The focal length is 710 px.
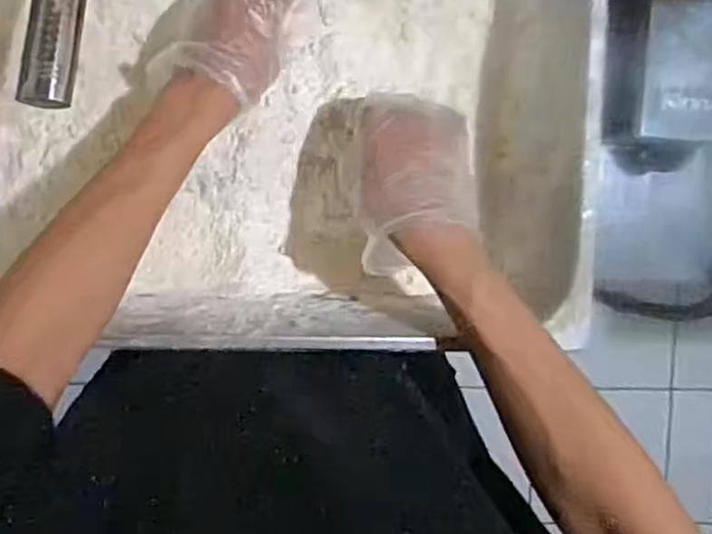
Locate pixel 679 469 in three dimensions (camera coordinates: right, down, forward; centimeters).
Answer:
(69.3, 43.6, 169.2)

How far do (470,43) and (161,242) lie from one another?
0.317 m

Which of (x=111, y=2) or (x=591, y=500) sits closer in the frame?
(x=591, y=500)

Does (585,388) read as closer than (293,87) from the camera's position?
Yes

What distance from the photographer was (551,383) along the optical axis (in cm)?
46.0

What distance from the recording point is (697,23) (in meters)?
0.608

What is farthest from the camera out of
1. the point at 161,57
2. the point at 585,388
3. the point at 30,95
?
the point at 161,57

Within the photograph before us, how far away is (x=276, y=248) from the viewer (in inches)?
24.29

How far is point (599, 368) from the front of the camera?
5.456 ft

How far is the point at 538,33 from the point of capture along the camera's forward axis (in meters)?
0.574

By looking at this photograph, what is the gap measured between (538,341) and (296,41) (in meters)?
0.313

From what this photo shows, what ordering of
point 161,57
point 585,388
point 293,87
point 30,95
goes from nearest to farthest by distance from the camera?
point 30,95
point 585,388
point 161,57
point 293,87

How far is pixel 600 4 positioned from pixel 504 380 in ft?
0.878

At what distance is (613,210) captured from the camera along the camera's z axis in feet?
2.330

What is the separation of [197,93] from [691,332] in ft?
4.734

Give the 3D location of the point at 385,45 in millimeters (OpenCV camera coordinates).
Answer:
(24, -194, 620)

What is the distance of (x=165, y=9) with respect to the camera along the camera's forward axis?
1.906ft

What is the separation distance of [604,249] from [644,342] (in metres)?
1.000

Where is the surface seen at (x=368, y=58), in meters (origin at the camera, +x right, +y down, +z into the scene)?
(0.009, -0.182, 0.616)

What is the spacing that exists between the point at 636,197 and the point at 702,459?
1.225 metres

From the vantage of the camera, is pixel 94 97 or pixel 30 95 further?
pixel 94 97

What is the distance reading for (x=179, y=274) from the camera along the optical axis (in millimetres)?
608

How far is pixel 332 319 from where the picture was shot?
539mm
